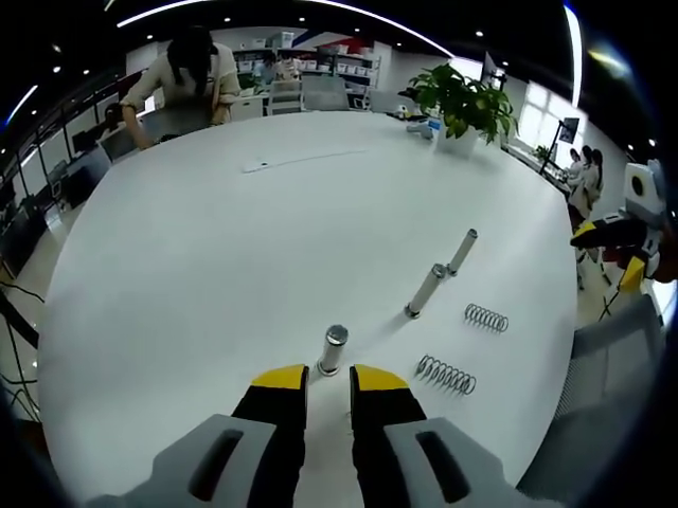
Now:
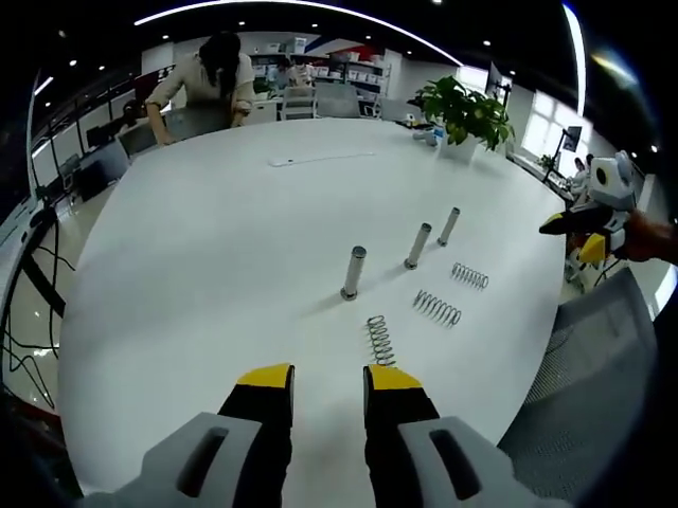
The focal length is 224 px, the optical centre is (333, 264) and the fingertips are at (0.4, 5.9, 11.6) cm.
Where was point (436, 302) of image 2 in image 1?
[447, 368]
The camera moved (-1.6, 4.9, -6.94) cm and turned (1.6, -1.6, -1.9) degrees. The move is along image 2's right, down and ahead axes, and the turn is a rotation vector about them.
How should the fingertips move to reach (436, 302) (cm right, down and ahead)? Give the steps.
Same point in image 1: (447, 368)
Lens distortion: too large to triangulate
Estimated depth ≈ 21.5 cm
Right of the camera ≈ 10.9 cm
Down from the camera ≈ 4.0 cm
From the fingertips = (right, down, depth) - fingertips = (10.9, 4.0, 21.5) - (0.4, 5.9, 11.6) = (10.5, -1.9, 9.9) cm
Would closing now pinch that exact spot? no
